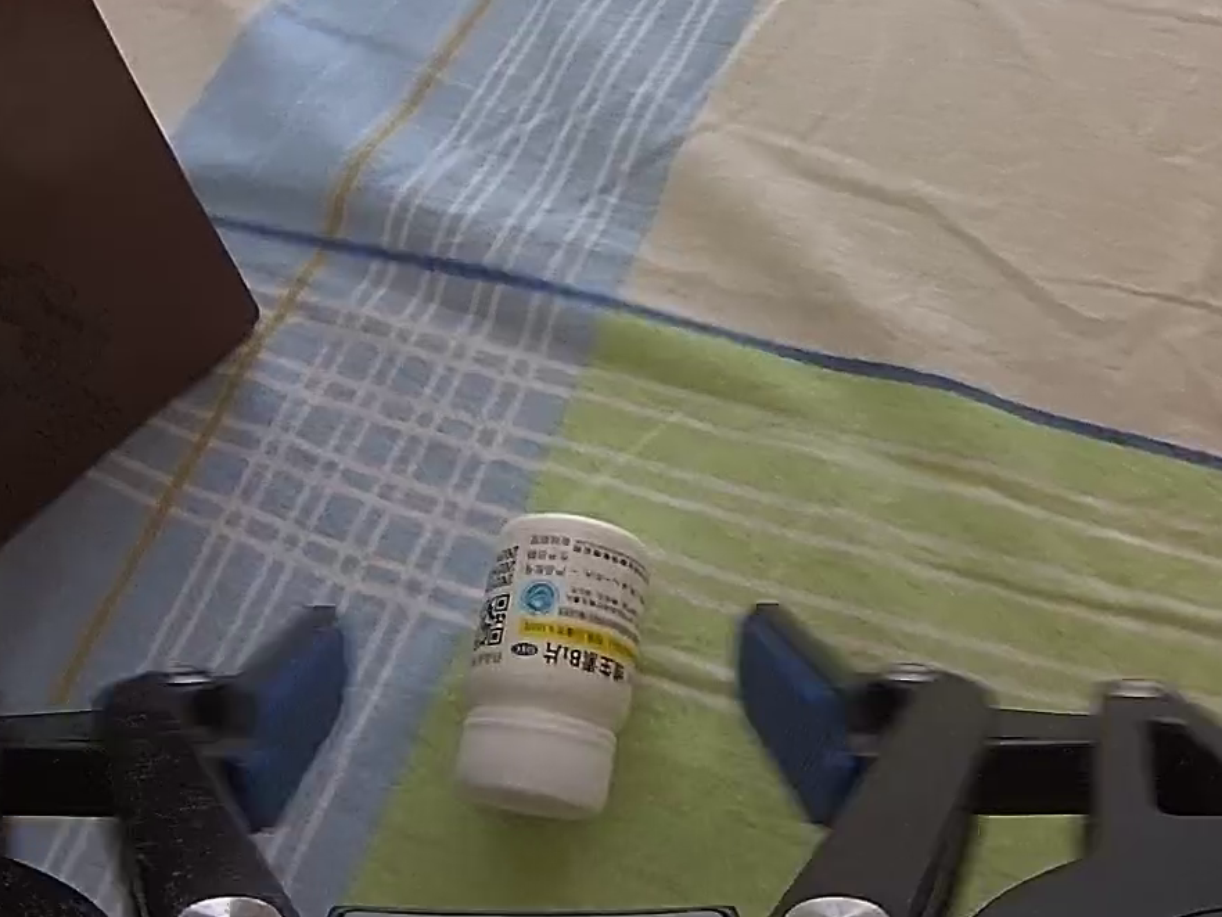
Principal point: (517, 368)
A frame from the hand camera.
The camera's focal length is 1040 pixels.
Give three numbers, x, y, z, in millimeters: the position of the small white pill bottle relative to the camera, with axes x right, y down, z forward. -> (6, 34, 166)
